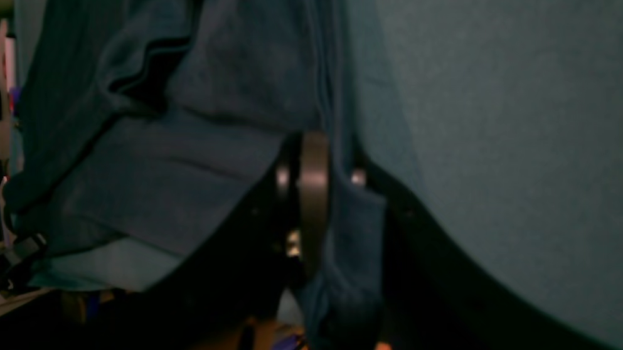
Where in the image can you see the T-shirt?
(192, 137)

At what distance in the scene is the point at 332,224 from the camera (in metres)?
0.093

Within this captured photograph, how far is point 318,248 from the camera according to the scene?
9.4cm

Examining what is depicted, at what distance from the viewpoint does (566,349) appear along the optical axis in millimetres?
45

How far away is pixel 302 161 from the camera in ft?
0.313

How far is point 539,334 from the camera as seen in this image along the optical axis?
0.157 feet

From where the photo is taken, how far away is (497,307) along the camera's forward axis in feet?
0.176

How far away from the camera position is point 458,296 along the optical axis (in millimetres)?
56
